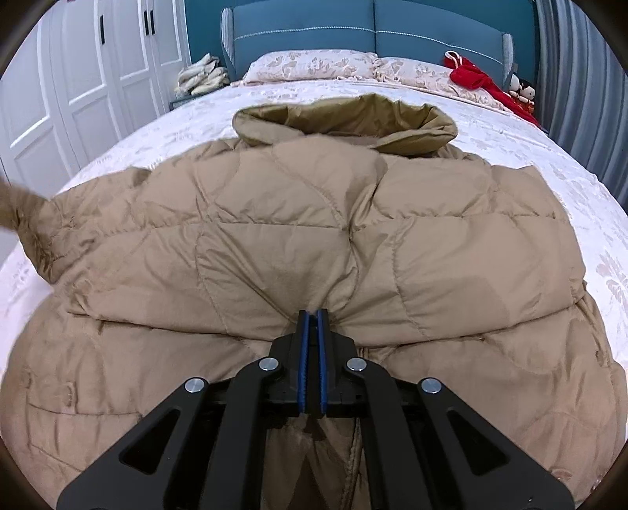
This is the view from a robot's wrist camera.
Ranking the surface at [278, 91] and the surface at [285, 106] by distance from the camera, which comes out farther?
Answer:
The surface at [278, 91]
For this photo, is the surface at [219, 219] or the surface at [462, 259] closer to the camera?
Answer:
The surface at [462, 259]
Depth estimate for the surface at [315, 187], please.
Answer:
Around 13.5 cm
How far off is the surface at [151, 208] from whoever took this picture?
Answer:
Around 14.4 cm
What's the straight distance from the surface at [285, 106] over to the surface at [252, 175]?
Answer:
Around 17.2 cm
How far from the camera would you say the surface at [252, 175] is?
Answer:
Around 14.6 cm
Based on this photo, what's the distance between the surface at [151, 208] and the surface at [462, 259]?
Answer:
Around 19.8 cm
